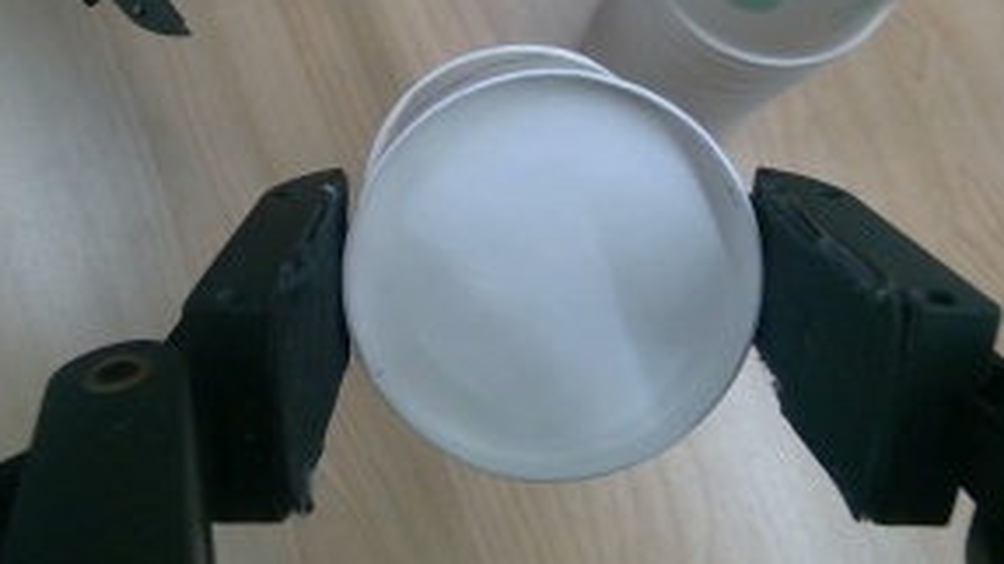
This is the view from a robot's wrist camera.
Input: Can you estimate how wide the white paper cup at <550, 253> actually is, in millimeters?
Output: roughly 50mm
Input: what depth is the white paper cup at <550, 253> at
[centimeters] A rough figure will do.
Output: roughly 9cm
